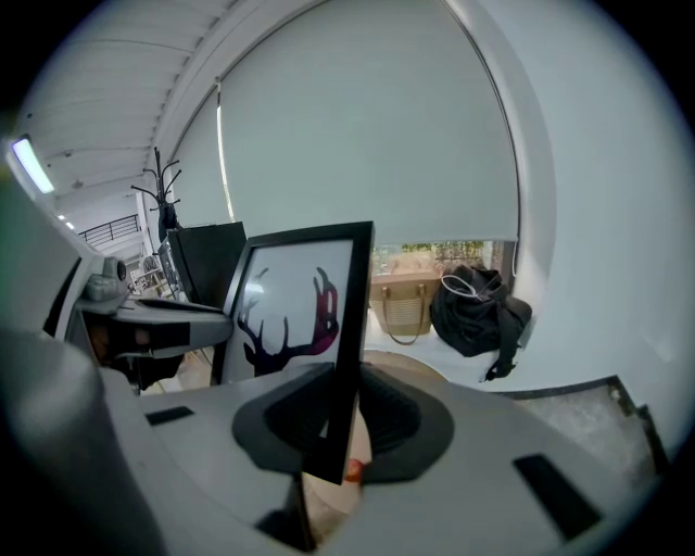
Prompt: Depth estimate for the surface at (200, 294), please.
Response: Approx. 56.4 cm

Prompt: How far is the surface at (302, 176) from where the picture was taken?
Response: Approx. 73.9 cm

Prompt: Does the surface at (369, 163) sit beyond the 26 cm mark from the camera? Yes or no?
Response: Yes

Prompt: what depth is the surface at (379, 220) at
Response: Approx. 68.4 cm

Prompt: Between the surface at (213, 252) and the surface at (258, 142), which is further from where the shot was taken?
Response: The surface at (258, 142)

Prompt: What's the depth of the surface at (305, 338) in this frame?
Response: Approx. 12.3 cm

Prompt: What is the Euclidean distance between the surface at (369, 163) and the surface at (213, 252)?
Response: Approx. 79.4 cm

